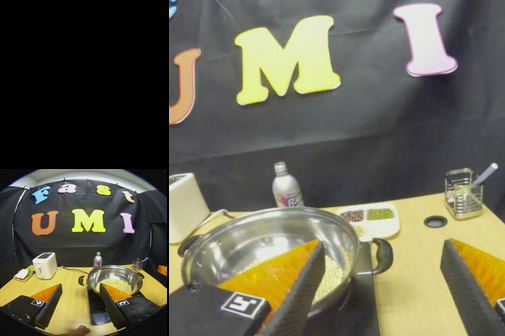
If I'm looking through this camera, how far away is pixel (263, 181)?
82.3cm
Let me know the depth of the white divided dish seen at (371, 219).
56.8cm
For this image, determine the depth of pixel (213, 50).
69.9cm
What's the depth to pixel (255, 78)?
74.4cm
